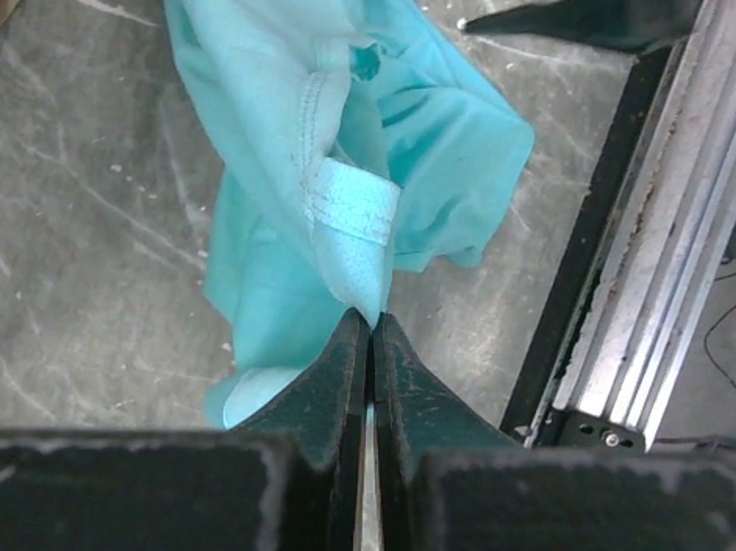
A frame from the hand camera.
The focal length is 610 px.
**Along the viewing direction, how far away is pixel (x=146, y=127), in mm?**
417 millimetres

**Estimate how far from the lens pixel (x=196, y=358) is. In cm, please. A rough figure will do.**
44 centimetres

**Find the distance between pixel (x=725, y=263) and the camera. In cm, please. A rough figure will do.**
110 centimetres

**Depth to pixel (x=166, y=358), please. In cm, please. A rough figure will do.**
43 centimetres

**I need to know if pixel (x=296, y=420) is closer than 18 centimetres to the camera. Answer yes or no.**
yes

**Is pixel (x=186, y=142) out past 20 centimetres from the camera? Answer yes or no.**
yes

